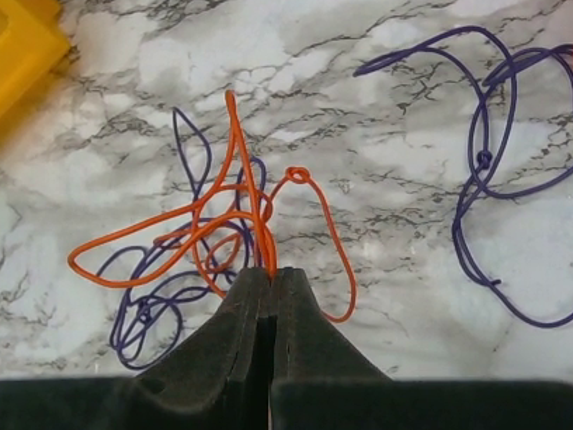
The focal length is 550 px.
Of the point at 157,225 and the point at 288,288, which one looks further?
the point at 157,225

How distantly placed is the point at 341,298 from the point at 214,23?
162mm

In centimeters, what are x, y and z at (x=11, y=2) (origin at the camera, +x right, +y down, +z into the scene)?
(-14.5, -11.2, 28.9)

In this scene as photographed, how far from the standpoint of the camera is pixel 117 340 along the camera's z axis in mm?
288

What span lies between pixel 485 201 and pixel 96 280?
0.20 m

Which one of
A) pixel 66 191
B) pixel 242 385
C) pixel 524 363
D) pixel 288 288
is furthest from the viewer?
pixel 66 191

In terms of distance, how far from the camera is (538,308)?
8.00 inches

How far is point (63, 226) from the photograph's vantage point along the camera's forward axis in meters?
0.32

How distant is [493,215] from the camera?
215mm

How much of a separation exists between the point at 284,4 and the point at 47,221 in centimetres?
18.4

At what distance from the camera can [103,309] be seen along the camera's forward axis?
0.30 m

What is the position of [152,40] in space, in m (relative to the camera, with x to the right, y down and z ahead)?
(-0.076, -0.099, 0.311)

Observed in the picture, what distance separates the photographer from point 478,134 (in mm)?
223

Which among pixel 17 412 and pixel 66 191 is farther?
pixel 66 191

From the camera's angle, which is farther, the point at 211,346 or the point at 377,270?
the point at 377,270

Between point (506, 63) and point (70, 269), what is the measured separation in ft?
0.81

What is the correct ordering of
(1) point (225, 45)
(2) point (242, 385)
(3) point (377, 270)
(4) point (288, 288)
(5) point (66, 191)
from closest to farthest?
(2) point (242, 385)
(4) point (288, 288)
(3) point (377, 270)
(1) point (225, 45)
(5) point (66, 191)

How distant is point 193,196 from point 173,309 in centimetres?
5.8

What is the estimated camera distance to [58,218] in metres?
0.32

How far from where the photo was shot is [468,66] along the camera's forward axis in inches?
9.03

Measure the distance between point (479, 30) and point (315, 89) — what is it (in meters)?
0.08

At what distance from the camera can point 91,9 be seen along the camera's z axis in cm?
33.9

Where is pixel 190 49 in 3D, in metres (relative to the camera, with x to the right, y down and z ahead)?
(-0.052, -0.089, 0.298)
